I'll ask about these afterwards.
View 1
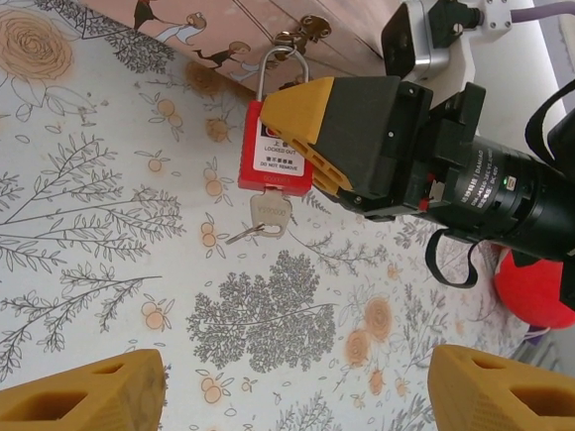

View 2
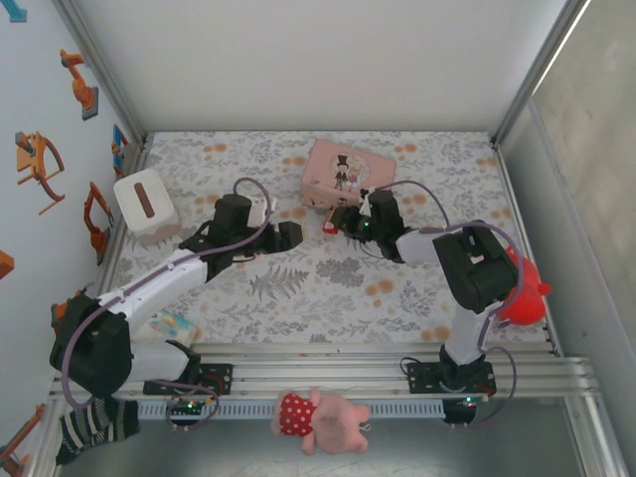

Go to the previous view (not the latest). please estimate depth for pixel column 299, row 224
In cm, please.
The depth is 31.9cm.
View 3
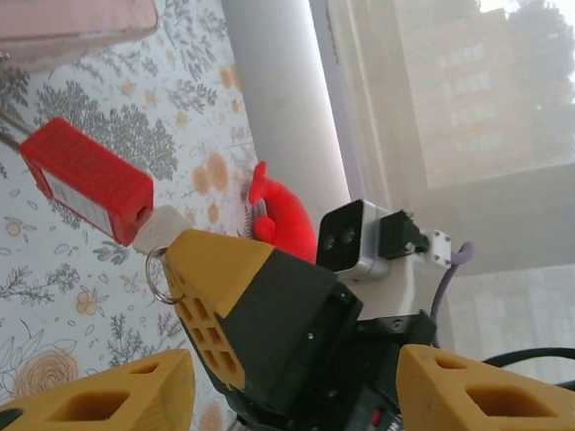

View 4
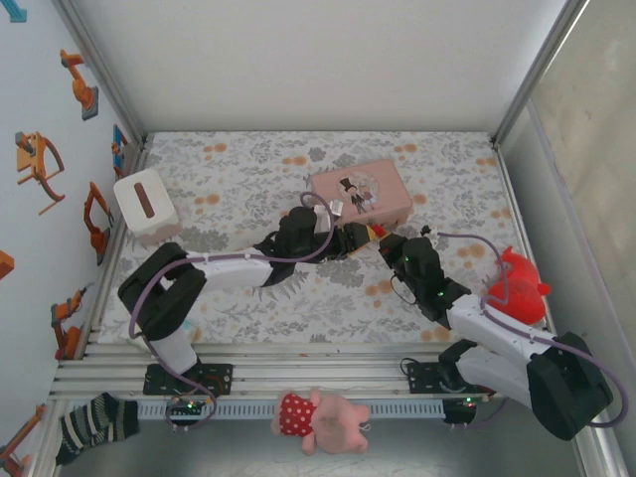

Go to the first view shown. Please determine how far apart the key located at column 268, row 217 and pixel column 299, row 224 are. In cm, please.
I'd say 11.4cm.
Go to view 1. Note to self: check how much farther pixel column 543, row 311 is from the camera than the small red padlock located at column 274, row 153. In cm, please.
28.6cm.
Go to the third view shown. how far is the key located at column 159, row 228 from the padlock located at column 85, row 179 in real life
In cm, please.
About 3.3cm apart.
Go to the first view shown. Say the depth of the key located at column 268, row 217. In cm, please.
Approximately 20.6cm.
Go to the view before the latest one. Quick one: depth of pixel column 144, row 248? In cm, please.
15.9cm.
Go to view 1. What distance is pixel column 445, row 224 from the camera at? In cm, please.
22.6cm or so.
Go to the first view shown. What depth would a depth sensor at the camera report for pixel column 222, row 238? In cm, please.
Pixel column 222, row 238 sits about 26.7cm away.
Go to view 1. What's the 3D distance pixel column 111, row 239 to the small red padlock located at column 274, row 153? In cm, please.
Looks like 10.3cm.
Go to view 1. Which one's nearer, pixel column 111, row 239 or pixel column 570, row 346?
It looks like pixel column 111, row 239 is nearer.
